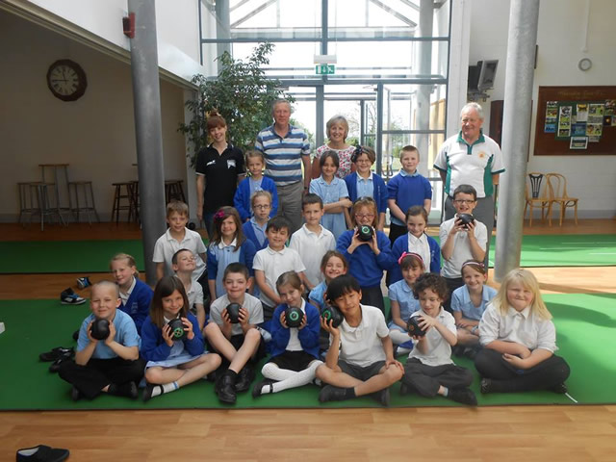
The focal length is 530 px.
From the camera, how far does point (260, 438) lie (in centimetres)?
250

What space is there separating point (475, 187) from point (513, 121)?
112 cm

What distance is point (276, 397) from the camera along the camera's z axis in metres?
2.90

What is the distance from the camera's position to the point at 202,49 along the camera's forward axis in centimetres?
796

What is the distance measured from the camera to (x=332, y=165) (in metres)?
4.06

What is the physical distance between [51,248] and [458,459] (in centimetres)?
591

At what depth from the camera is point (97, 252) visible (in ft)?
21.0

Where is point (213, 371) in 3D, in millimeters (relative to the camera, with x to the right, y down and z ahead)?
(-547, 808, 3084)

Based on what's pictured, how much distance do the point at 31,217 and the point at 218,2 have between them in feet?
14.8

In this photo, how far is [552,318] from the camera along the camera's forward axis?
4113 millimetres

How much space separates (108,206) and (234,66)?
329cm

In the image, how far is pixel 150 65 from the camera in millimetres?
4773

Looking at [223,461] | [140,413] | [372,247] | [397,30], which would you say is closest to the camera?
[223,461]

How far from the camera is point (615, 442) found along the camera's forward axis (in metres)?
2.43

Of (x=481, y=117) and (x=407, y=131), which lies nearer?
(x=481, y=117)

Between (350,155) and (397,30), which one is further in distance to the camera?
(397,30)

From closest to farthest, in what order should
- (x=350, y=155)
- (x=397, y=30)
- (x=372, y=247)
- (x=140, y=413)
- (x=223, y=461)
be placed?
(x=223, y=461) < (x=140, y=413) < (x=372, y=247) < (x=350, y=155) < (x=397, y=30)

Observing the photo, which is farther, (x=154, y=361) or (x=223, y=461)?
(x=154, y=361)

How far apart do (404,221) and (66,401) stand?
267 cm

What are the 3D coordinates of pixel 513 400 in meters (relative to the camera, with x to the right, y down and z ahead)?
(1.08, 0.89, 2.81)

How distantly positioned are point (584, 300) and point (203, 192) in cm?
334

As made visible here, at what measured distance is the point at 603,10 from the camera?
8.30 m

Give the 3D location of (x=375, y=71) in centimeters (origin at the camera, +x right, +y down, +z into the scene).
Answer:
(102, -239, 802)
